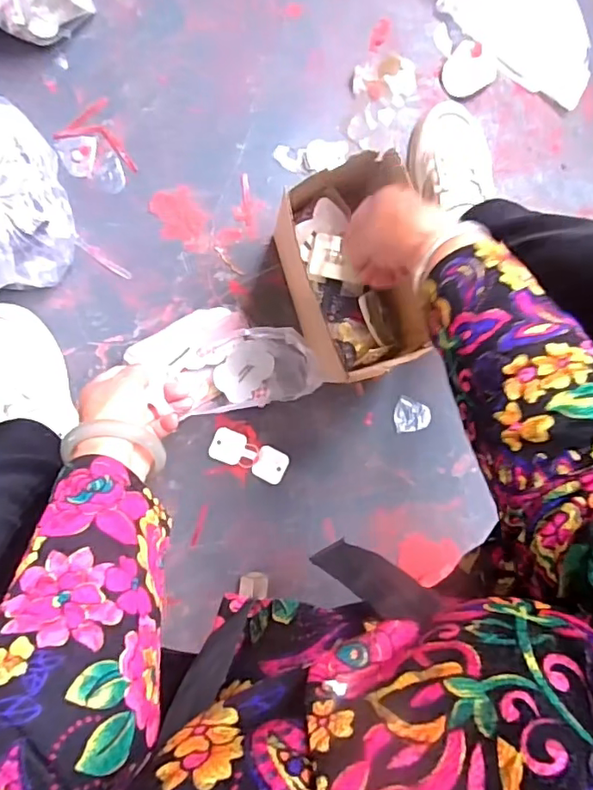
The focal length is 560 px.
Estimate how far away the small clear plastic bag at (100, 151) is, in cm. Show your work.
Edges: (84, 109), (121, 191)
Physical size ≈ 10.7 cm
Size in the image = √((121 - 84)² + (191 - 109)²) = 90 px
Depth = focal length × physical size / size in the image = 560 × 10.7 / 90 = 66.6 cm
